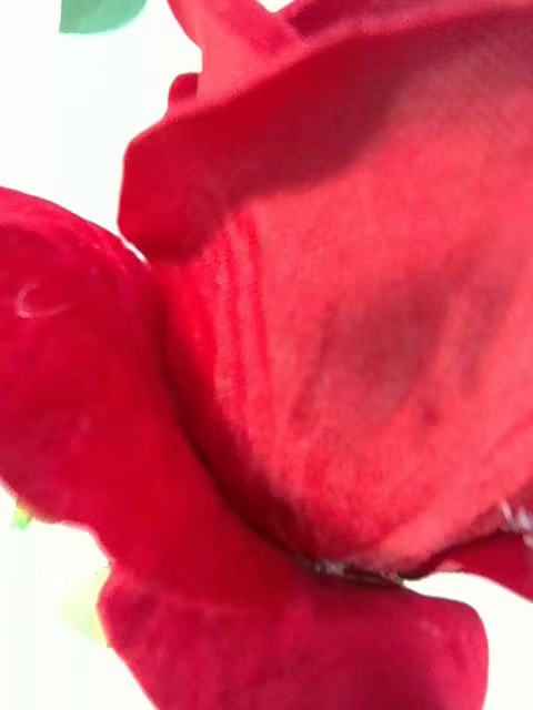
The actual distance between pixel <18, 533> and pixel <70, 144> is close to 29 centimetres.
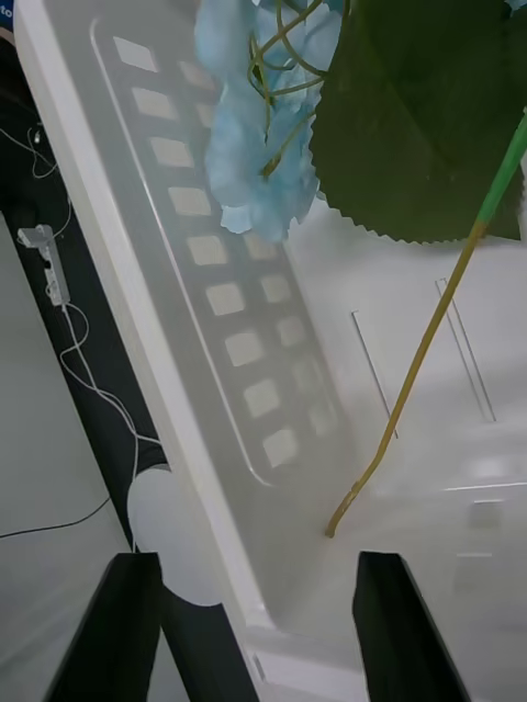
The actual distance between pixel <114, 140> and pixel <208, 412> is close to 12 centimetres.
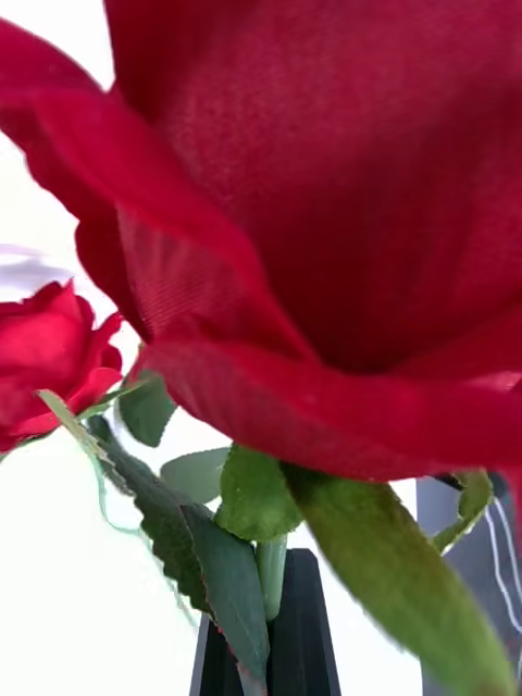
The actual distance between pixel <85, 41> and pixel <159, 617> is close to 37 centimetres.
